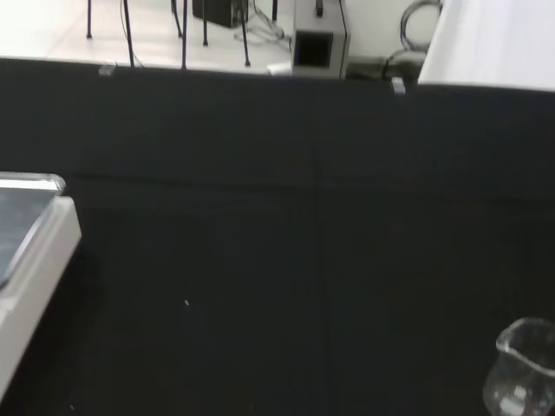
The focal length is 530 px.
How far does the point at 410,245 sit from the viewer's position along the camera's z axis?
0.598 m

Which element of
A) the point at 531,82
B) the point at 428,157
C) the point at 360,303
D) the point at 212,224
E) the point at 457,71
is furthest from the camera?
the point at 457,71

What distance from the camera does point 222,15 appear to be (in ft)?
9.888

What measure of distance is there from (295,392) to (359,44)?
238.1 centimetres

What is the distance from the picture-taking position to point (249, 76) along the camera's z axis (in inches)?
36.33

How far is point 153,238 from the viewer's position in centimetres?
58.0

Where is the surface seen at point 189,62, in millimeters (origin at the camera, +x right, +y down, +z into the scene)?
(-455, -737, 2676)

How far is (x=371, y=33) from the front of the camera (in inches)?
100.75

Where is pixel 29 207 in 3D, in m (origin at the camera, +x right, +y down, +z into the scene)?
(-0.229, -0.001, 0.491)

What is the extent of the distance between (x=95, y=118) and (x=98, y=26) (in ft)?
8.093

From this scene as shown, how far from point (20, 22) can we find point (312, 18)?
68.45 inches

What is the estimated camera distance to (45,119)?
2.512ft

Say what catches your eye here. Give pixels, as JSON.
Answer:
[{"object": "beaker", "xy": [524, 377]}]

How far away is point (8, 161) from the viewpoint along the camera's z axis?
67.7 centimetres

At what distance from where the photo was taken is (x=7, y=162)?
2.215 ft

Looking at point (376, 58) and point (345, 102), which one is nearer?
point (345, 102)

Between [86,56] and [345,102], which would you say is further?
[86,56]

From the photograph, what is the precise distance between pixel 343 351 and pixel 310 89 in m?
0.536
